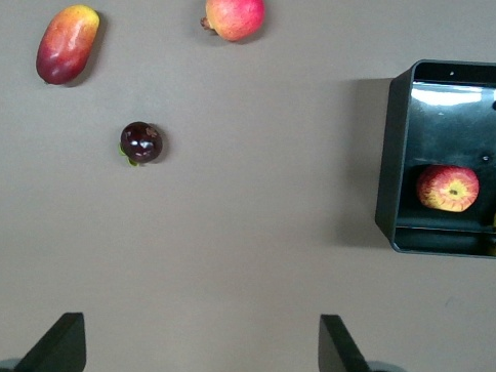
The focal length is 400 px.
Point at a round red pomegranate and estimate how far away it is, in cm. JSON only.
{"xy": [234, 5], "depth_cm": 50.5}
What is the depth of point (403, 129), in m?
0.497
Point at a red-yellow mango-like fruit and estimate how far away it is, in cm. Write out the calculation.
Position in the image: (67, 41)
Opposite edges: (53, 83), (79, 4)
Size in pixels = sqrt((79 - 53)^2 + (83 - 4)^2) = 83 px
True size ≈ 11.5 cm
Distance = focal length * true size / size in pixels = 400 * 11.5 / 83 = 55.4 cm
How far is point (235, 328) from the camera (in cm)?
64.7
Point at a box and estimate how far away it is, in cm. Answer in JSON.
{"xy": [445, 119], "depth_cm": 57.8}
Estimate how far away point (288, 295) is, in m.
0.633
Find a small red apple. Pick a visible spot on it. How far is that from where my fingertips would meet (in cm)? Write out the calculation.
Where the fingertips would meet: at (201, 334), depth ≈ 16.4 cm
Small red apple: at (447, 188), depth ≈ 53.0 cm
Ahead = object depth - fingertip depth = 53.0 - 16.4 = 36.6 cm
Right of the fingertips ≈ 30.6 cm
Down from the fingertips ≈ -5.8 cm
Distance = sqrt(ahead^2 + right^2 + down^2) = sqrt(36.6^2 + 30.6^2 + (-5.8)^2) = 48.1 cm
